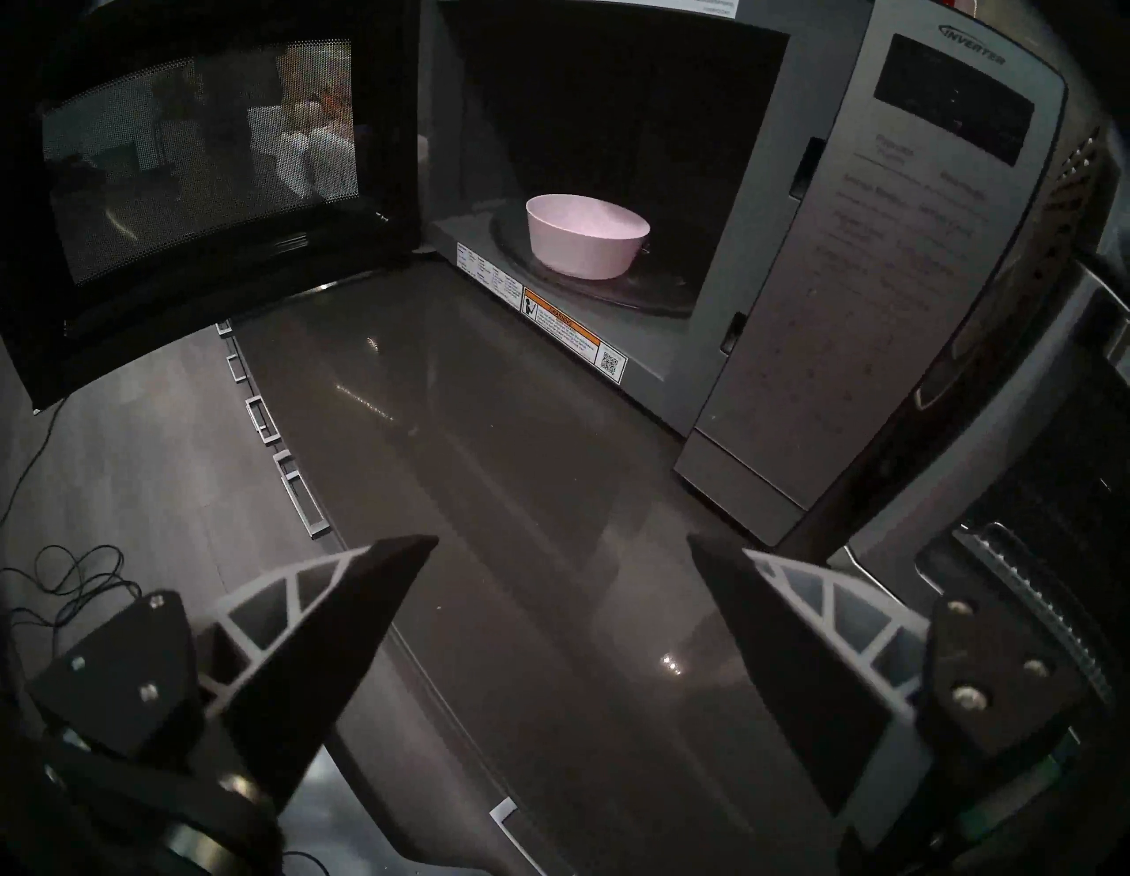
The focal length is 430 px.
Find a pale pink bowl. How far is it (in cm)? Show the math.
Position in the image: (584, 235)
Edges: (528, 224), (639, 250)
Size in the image = sqrt((639 - 528)^2 + (250 - 224)^2) = 114 px
True size: about 10.2 cm
Depth = focal length * true size / size in the image = 430 * 10.2 / 114 = 38.5 cm
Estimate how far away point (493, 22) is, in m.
0.38
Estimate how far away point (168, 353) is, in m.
1.56
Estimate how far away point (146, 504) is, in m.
1.09
